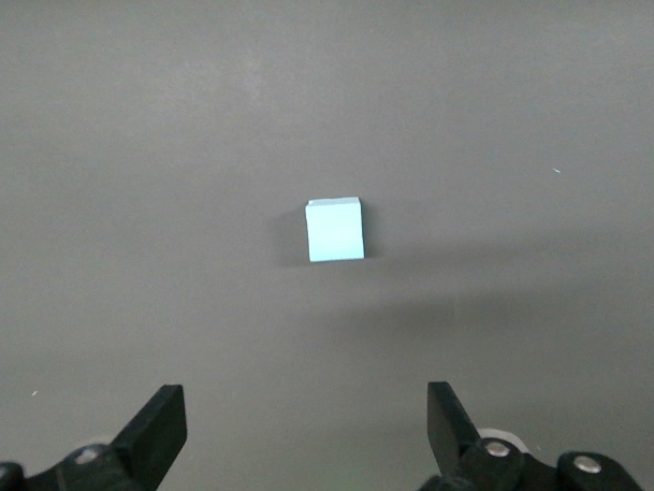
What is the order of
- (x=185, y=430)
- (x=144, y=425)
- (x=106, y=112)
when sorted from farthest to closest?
1. (x=106, y=112)
2. (x=185, y=430)
3. (x=144, y=425)

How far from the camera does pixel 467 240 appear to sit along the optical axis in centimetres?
49.7

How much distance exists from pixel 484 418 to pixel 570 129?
0.376 meters

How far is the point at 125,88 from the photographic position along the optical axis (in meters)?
0.476

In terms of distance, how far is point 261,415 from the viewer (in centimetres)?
55.2

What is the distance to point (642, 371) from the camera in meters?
0.523

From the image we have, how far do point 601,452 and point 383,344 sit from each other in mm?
339

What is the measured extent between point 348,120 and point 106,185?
0.296m

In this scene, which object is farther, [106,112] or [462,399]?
[462,399]

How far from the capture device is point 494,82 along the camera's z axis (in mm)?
461

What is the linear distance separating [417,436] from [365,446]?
71mm

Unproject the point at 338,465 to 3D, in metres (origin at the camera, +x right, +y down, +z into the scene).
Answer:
(0.016, 0.303, 0.564)

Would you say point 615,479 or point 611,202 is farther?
point 611,202

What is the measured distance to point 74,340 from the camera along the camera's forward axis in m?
0.539

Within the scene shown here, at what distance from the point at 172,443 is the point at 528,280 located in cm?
47.3

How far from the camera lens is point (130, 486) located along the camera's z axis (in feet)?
0.284

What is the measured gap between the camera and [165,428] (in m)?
0.134

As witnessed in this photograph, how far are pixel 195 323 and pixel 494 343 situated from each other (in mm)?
380

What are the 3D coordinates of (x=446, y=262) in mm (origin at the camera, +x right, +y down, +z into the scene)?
(145, 21, 503)

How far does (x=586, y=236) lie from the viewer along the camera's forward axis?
49.1 cm

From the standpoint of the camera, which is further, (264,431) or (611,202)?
(264,431)

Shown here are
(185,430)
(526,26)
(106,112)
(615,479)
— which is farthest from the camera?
(106,112)

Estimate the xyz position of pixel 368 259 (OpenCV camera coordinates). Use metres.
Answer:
(0.051, 0.017, 0.506)
